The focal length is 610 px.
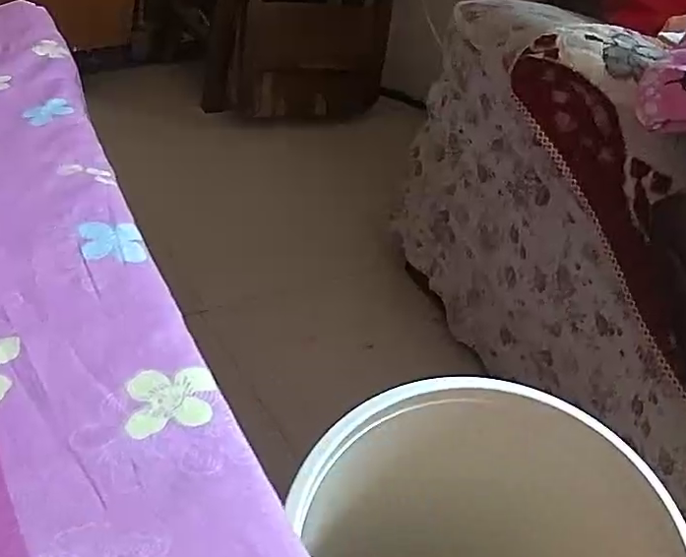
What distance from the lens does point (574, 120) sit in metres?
0.61

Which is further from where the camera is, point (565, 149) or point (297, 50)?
point (297, 50)

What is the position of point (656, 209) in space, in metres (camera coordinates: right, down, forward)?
(0.304, -0.085, 0.541)

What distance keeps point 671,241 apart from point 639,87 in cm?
15.8

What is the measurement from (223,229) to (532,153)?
0.55 metres

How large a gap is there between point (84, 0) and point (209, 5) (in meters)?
0.34

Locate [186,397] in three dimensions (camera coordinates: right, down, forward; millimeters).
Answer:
(-59, 43, 218)

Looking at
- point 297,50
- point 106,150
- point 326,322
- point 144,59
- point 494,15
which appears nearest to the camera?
point 494,15

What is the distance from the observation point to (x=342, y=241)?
42.49 inches

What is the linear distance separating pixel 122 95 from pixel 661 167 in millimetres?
1250

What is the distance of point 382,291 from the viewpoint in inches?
39.20

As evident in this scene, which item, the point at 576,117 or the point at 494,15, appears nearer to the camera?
the point at 576,117

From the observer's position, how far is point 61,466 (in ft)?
0.60

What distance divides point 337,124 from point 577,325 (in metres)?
0.94

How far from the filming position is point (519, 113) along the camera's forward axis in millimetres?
711

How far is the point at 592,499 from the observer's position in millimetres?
373

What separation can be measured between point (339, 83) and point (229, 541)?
4.420ft

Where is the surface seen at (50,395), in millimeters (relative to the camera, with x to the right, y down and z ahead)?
(-109, 38, 205)

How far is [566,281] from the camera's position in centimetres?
68.4

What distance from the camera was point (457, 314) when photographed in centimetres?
91.7

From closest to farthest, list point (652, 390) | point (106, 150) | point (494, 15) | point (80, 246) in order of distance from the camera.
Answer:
point (80, 246)
point (652, 390)
point (494, 15)
point (106, 150)

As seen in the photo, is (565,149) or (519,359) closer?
(565,149)

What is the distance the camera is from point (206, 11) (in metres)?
1.48
